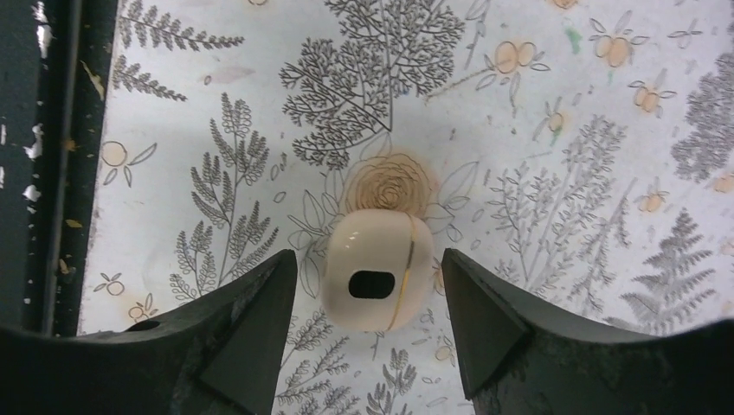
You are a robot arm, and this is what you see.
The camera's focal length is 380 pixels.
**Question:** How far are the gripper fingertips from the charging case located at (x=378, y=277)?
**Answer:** 9 millimeters

